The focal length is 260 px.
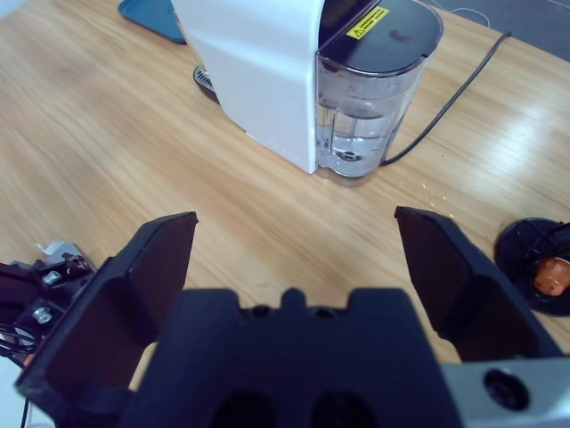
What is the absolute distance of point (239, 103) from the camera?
342 mm

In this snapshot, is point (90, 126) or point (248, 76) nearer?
point (248, 76)

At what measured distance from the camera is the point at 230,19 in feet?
0.78

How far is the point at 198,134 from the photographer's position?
40.3 cm

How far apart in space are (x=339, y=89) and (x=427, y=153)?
0.663 ft

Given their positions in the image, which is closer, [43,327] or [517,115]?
[43,327]

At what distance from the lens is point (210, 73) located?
0.33 m

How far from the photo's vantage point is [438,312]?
87mm

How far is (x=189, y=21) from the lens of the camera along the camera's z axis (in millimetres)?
281

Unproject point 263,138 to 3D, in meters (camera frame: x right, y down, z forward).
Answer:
(-0.041, -0.124, 0.372)

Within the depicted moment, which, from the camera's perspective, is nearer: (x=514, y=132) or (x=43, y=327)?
(x=43, y=327)

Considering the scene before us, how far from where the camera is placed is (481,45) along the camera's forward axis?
427 mm

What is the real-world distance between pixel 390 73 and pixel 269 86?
0.12 meters

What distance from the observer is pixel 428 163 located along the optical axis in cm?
35.2

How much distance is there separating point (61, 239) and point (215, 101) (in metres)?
0.30

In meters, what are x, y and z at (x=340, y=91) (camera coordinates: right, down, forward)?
(0.040, -0.112, 0.219)

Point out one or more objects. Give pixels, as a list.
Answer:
- water tank [369,99]

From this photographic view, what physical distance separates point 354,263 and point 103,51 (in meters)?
0.61
